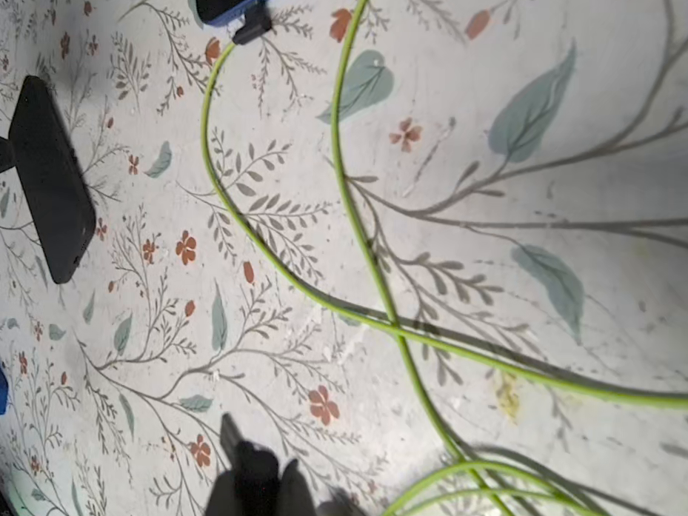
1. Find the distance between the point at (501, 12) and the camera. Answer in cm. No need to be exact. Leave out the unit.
15
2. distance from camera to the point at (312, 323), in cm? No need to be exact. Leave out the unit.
20
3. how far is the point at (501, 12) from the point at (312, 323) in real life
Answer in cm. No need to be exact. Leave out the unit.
12
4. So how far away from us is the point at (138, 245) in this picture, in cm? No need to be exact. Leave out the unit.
28
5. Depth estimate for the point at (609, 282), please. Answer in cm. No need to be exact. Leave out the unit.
14
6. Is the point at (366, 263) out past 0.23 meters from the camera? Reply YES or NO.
NO
